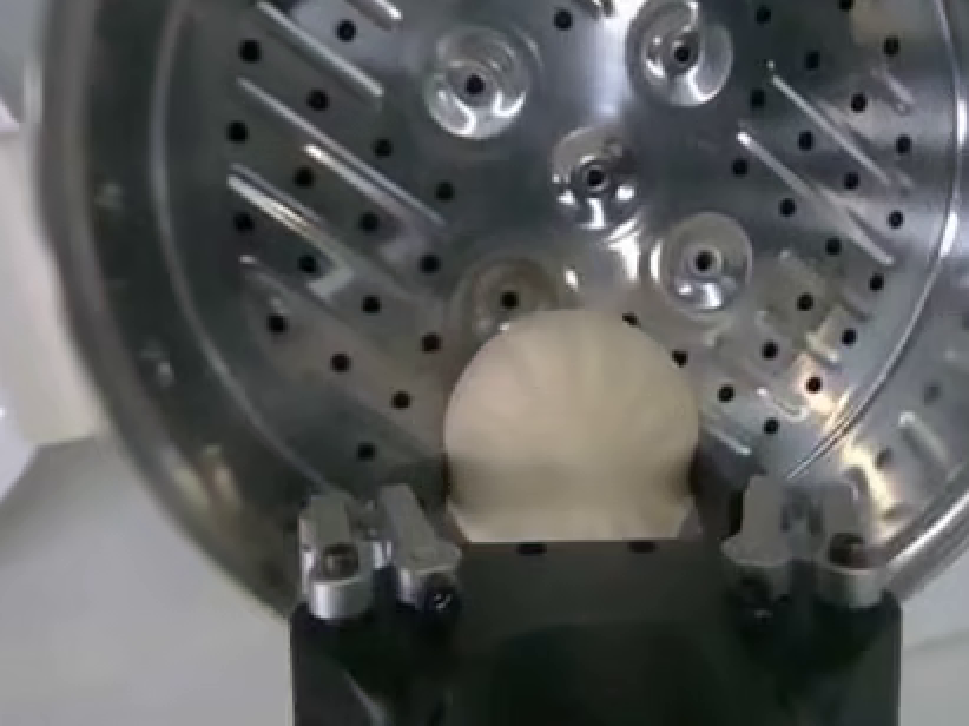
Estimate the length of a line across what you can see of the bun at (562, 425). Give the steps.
Actual size ≈ 7.7 cm
Endpoints: (444, 425), (699, 425)
Size in pixels = 699 - 444 = 255 px
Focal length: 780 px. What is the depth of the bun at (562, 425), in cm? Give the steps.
Depth = focal length × actual size / size in pixels = 780 × 7.7 / 255 = 23.6 cm
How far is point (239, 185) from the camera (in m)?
0.249
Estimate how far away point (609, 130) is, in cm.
26.5
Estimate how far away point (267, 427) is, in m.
0.251
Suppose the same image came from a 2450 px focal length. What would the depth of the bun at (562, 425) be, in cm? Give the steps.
Depth = focal length × actual size / size in pixels = 2450 × 7.7 / 255 = 74.0 cm
